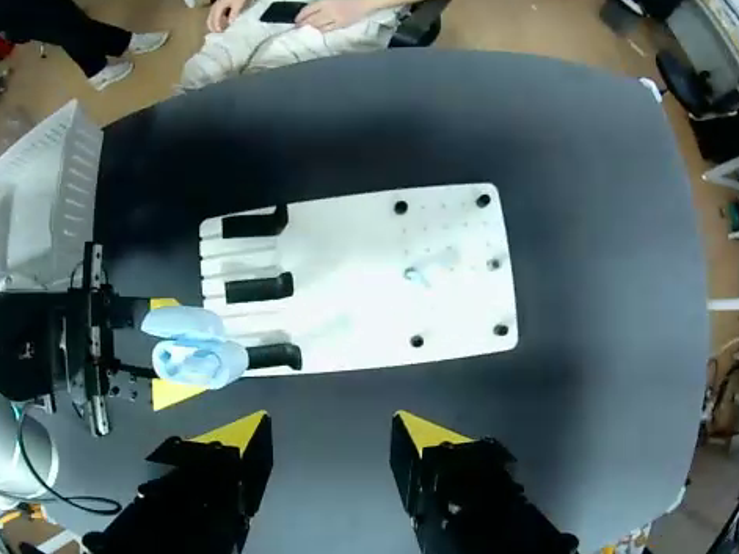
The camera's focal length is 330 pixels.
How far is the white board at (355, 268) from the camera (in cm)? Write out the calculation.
True size ≈ 15.7 cm
Endpoints: (347, 197), (367, 367)
Size in pixels = sqrt((367 - 347)^2 + (367 - 197)^2) = 171 px
Distance = focal length * true size / size in pixels = 330 * 15.7 / 171 = 30.3 cm
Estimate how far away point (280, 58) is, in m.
0.488
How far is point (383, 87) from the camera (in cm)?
30.6
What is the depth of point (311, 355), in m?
0.300
